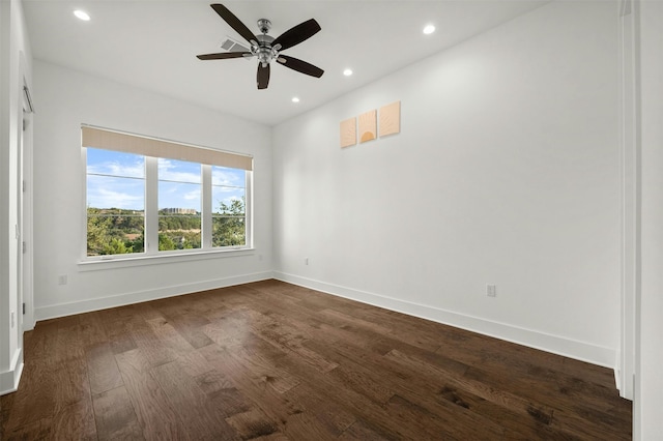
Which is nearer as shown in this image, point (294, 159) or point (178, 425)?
point (178, 425)

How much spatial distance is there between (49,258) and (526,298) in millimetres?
5233

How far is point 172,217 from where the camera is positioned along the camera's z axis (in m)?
4.29

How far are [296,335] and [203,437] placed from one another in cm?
133

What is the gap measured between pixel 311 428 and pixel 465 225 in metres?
2.35

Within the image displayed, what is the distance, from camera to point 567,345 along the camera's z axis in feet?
7.58

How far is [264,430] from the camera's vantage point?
1.49 meters

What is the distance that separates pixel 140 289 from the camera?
388 cm

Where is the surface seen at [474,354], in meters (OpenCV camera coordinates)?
(1.24, 1.16, 2.33)

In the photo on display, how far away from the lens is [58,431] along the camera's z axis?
4.92 ft

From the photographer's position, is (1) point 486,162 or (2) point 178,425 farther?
(1) point 486,162

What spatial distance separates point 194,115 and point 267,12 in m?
2.54

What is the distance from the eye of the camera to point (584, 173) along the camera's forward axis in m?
2.23

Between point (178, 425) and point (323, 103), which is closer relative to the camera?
point (178, 425)

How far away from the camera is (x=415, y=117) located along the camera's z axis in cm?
329

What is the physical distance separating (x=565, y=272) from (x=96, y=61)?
5.39 m

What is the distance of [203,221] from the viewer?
4.65 metres

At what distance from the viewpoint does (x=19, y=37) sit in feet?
7.19

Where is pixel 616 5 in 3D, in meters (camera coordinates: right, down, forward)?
(2.21, -1.67, 2.10)

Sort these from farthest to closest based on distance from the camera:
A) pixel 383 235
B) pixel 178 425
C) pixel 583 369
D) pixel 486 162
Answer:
pixel 383 235 → pixel 486 162 → pixel 583 369 → pixel 178 425

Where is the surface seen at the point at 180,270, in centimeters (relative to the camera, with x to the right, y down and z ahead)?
(-238, 79, 428)

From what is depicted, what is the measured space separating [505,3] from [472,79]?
625 mm

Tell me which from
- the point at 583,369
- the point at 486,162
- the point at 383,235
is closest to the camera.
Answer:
the point at 583,369
